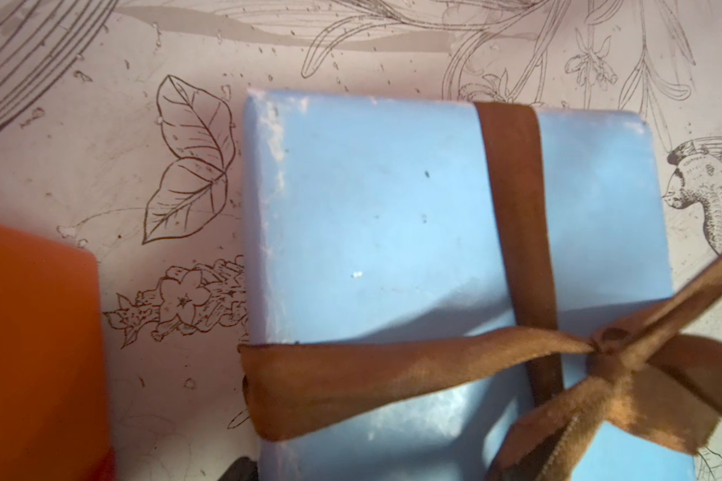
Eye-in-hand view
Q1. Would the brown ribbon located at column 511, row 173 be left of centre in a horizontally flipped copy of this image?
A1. yes

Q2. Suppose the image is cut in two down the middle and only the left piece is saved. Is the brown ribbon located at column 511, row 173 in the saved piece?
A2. no

